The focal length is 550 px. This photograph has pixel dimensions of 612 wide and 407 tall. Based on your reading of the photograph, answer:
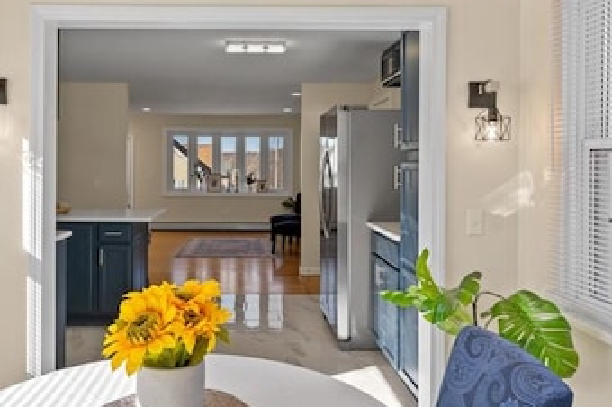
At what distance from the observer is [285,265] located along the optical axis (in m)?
7.99

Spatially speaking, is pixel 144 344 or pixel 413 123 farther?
pixel 413 123

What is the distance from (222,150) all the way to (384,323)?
8367 millimetres

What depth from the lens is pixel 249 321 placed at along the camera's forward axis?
5.04 metres

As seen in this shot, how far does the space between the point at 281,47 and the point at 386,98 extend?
1.31m

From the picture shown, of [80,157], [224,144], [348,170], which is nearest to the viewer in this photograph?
[348,170]

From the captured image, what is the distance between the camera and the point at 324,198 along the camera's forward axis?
5.13m

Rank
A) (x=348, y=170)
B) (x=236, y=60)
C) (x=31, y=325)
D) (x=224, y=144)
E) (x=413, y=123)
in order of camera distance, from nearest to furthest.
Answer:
1. (x=31, y=325)
2. (x=413, y=123)
3. (x=348, y=170)
4. (x=236, y=60)
5. (x=224, y=144)

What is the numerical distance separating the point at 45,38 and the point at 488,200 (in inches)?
92.1

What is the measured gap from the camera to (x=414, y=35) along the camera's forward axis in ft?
10.6

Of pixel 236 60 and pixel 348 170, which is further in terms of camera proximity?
pixel 236 60

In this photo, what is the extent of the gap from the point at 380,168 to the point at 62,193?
4168 mm

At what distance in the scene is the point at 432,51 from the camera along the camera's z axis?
2.74 metres

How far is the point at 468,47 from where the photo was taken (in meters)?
2.76

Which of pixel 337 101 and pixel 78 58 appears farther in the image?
pixel 337 101

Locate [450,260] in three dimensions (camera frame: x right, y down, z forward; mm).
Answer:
(700, 269, 2825)

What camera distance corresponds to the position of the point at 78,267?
4514 mm

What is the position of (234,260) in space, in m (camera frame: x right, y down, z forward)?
(-1.10, 0.84, 8.31)

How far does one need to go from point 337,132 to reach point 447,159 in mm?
1764

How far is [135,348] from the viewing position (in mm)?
1162

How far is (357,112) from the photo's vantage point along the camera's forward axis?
14.0 ft

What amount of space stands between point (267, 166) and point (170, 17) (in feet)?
30.9

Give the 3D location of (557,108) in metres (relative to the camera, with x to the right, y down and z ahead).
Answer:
(1.11, -0.43, 2.55)
